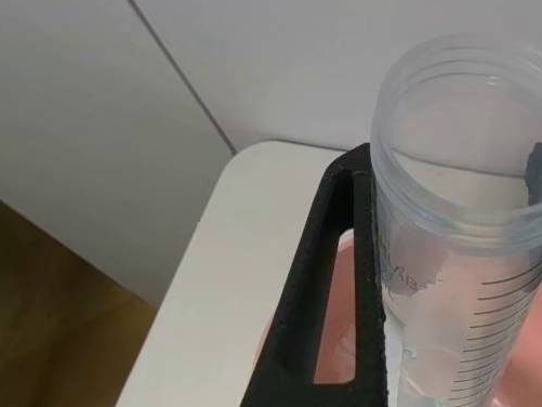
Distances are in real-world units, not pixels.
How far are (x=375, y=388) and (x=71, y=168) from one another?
23.92 inches

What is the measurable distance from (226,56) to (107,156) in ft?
0.787

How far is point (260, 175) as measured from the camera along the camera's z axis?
0.441 m

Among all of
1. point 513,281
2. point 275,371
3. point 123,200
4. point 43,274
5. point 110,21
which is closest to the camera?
point 275,371

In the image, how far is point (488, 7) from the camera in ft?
0.876

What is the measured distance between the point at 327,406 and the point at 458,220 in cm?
3.4

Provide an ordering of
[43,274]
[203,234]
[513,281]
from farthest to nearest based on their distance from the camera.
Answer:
[43,274]
[203,234]
[513,281]

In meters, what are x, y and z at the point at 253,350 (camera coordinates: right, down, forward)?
(-0.008, 0.081, 0.394)

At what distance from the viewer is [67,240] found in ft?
3.038

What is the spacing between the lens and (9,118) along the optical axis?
23.26 inches

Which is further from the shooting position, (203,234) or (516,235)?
(203,234)

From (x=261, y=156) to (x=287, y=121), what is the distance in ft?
0.124

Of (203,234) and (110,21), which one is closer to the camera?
(110,21)

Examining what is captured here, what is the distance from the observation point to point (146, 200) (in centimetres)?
66.6

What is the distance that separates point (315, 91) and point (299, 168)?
70 mm

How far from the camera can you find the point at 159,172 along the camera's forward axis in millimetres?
576

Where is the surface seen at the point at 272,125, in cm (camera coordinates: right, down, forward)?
(0.2, -4.7, 42.9)

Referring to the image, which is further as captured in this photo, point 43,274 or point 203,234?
point 43,274

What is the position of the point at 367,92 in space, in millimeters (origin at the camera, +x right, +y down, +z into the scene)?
(51, -57, 359)

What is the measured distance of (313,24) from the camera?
0.321 m

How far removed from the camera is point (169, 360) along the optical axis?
1.342 feet

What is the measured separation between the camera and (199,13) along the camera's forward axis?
0.349 metres
